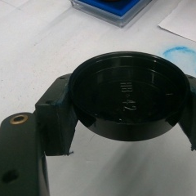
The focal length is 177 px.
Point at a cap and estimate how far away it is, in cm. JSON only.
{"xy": [128, 96], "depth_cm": 10.2}
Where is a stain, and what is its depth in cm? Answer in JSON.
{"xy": [189, 61], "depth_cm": 16.9}
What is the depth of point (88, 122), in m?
0.080
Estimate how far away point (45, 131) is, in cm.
7.4
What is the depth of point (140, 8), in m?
0.213
